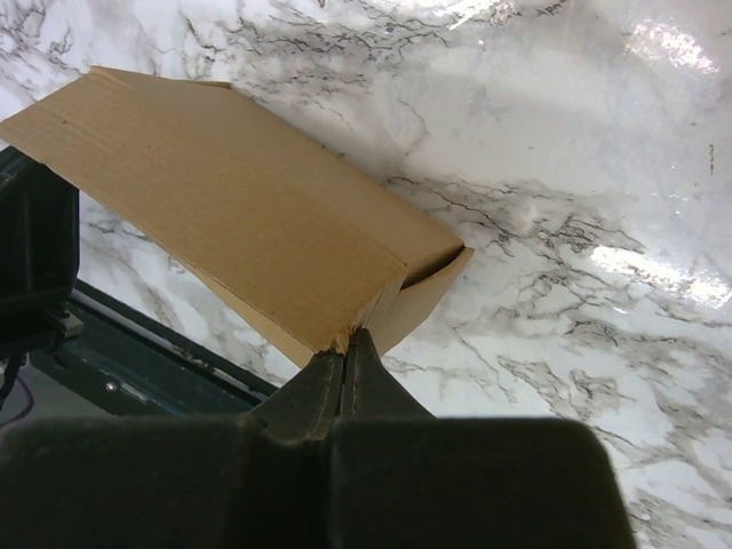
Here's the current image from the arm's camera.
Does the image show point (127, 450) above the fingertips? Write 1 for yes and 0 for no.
0
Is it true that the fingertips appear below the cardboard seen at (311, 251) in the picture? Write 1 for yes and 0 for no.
1
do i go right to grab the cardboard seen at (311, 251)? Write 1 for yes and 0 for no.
0
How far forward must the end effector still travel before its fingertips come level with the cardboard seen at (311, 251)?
about 27 millimeters
